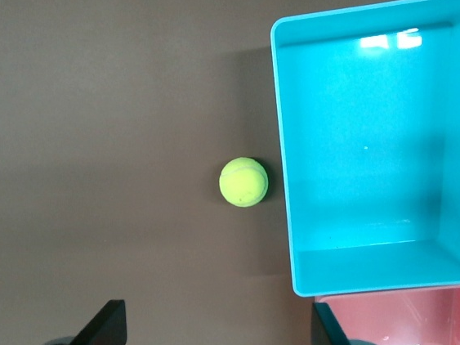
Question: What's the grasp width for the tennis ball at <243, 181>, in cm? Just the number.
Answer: 6.5

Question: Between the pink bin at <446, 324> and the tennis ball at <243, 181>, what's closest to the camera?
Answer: tennis ball

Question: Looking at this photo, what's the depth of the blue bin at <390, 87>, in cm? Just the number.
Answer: 41.7

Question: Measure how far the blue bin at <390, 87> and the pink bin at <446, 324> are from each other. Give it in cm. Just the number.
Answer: 40.0

